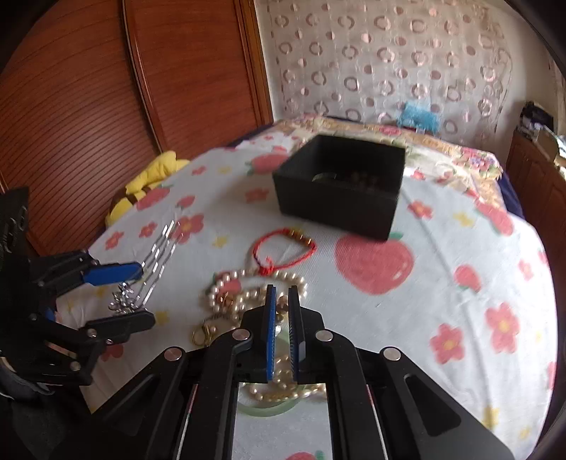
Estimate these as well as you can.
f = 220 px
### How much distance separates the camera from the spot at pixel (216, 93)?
0.921m

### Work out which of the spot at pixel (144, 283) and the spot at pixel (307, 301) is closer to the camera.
The spot at pixel (307, 301)

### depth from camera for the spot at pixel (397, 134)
1.053m

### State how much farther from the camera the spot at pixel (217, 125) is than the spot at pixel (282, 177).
0.797m

